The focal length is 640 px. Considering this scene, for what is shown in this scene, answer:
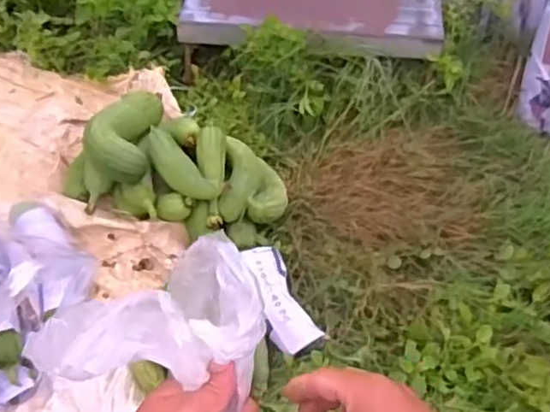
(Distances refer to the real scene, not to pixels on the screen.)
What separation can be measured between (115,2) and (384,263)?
31.18 inches

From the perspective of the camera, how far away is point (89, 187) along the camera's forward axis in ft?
3.442

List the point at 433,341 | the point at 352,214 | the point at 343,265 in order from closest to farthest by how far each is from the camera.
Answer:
the point at 433,341
the point at 343,265
the point at 352,214

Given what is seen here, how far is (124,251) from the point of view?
1.010m

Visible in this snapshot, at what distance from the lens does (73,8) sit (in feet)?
4.641

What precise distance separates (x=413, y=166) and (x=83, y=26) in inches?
29.40

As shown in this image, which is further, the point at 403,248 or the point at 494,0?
the point at 494,0

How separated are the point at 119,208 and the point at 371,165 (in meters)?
0.463

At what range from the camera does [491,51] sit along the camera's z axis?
51.35 inches

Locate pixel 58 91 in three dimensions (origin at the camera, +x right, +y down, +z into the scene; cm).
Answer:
(-42.7, -22.7, 126.3)

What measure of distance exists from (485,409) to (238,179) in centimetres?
49.6

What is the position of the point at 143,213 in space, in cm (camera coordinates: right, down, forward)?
(-20.7, 1.1, 100.7)

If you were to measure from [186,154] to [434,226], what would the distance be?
413 millimetres

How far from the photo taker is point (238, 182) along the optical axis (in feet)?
3.386

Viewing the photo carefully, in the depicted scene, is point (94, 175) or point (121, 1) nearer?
point (94, 175)

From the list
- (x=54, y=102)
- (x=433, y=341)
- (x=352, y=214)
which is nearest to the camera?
(x=433, y=341)

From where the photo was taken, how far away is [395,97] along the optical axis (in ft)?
4.023

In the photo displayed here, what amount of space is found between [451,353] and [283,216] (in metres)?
0.356

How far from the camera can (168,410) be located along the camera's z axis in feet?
1.392

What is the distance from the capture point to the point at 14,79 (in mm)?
1269

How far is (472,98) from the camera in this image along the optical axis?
4.126 ft

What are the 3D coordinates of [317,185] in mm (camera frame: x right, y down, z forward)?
(77, -38, 1161)

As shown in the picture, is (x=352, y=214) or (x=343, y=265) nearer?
(x=343, y=265)
